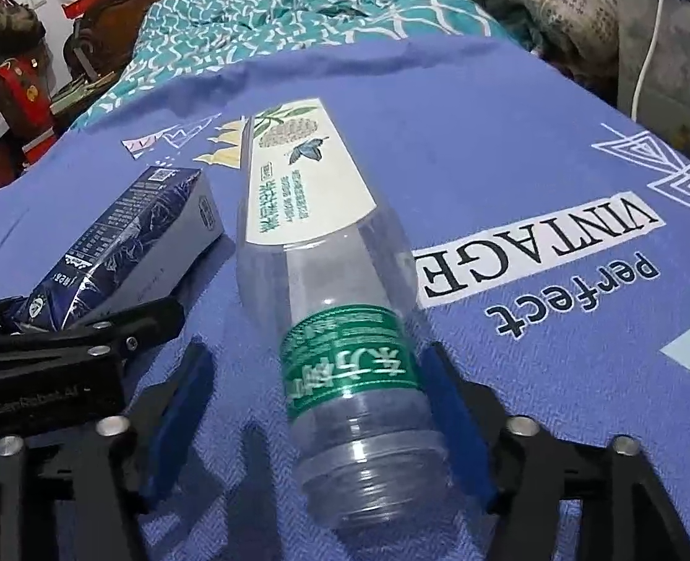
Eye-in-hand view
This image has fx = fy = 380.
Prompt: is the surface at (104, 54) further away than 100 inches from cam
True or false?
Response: false

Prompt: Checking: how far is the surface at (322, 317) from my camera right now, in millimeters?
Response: about 102 millimeters

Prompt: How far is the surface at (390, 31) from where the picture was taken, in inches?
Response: about 20.7 inches

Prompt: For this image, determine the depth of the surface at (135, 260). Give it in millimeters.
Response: about 155 millimeters

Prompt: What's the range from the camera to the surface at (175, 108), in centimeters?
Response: about 45.3 centimeters

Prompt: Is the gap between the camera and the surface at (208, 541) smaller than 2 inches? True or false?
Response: false

